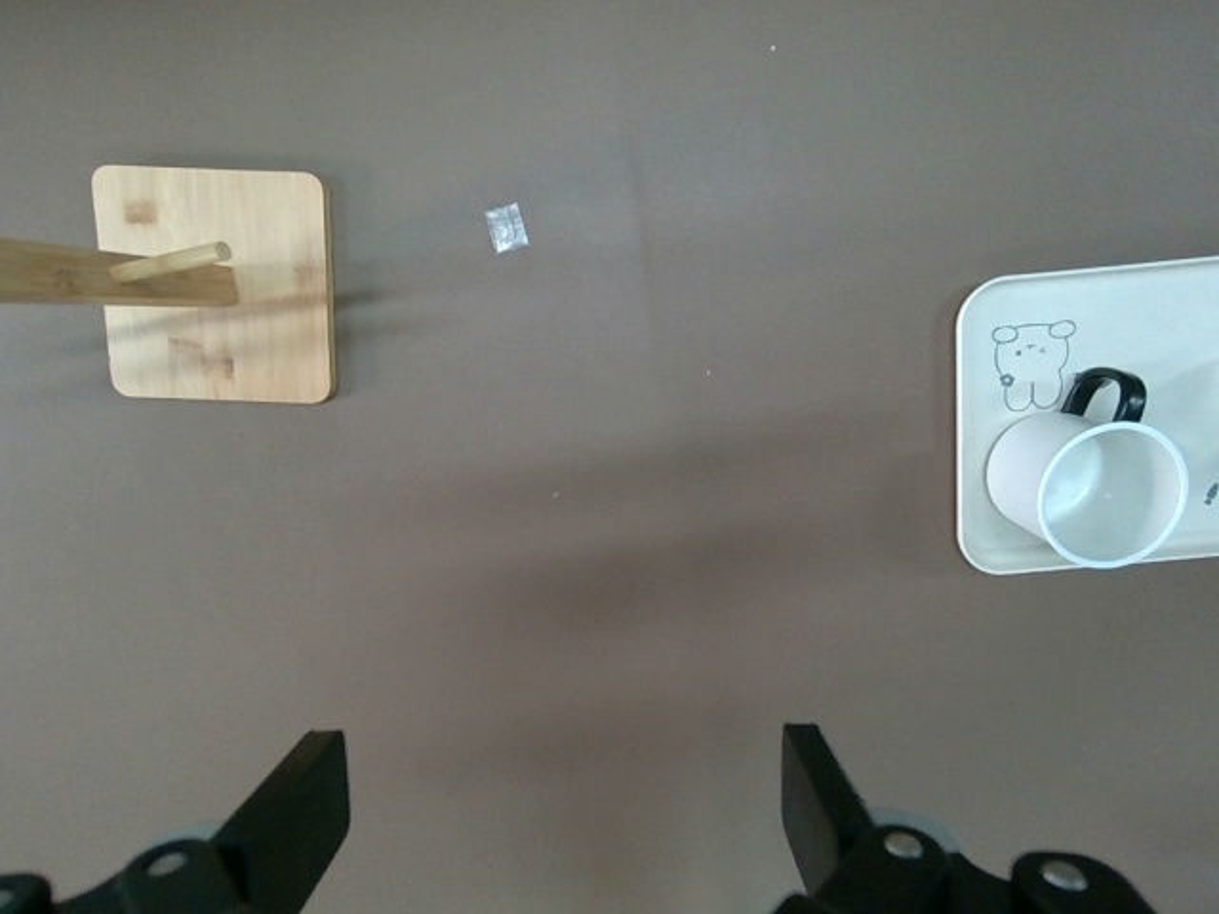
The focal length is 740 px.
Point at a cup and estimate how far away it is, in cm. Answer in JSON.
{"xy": [1090, 486], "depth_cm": 54.5}
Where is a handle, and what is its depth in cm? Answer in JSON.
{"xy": [1132, 391], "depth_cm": 46.3}
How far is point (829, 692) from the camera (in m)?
0.582
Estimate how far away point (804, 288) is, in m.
0.521
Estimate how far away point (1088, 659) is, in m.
0.574
